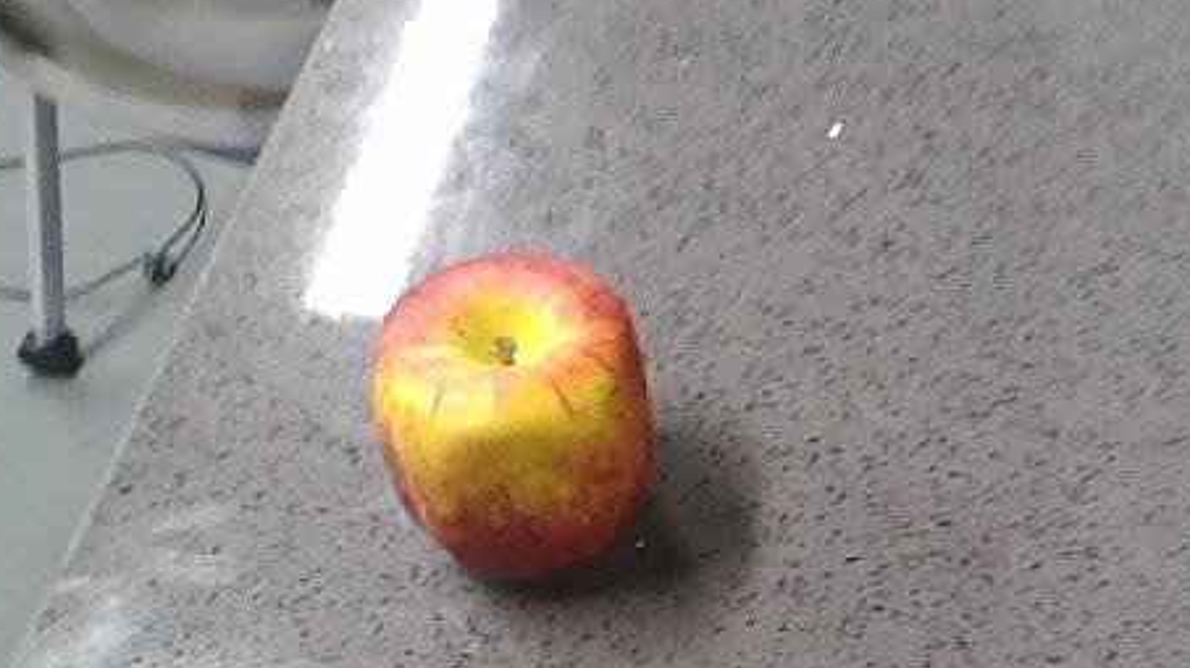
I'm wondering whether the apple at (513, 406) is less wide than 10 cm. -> yes
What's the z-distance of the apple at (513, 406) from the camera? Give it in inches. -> Seen from the camera, the apple at (513, 406) lies at a depth of 11.6 in.
